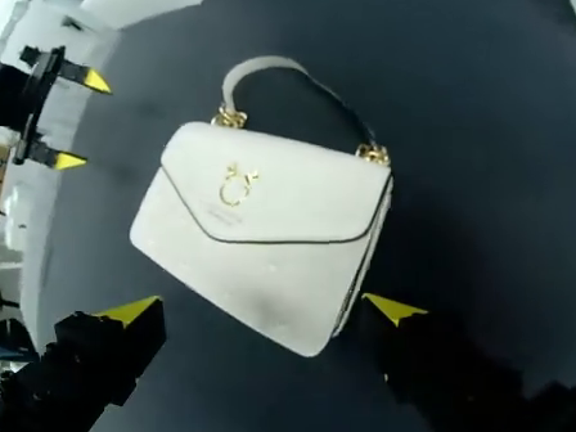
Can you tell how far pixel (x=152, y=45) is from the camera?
0.383 m
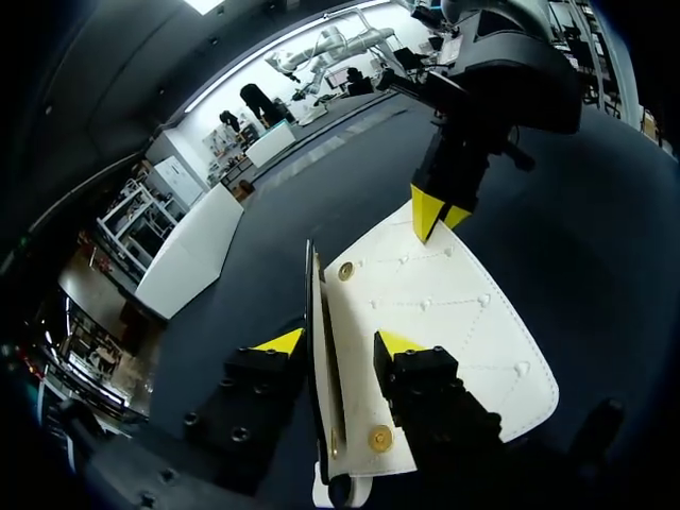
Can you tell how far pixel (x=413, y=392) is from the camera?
0.066 m
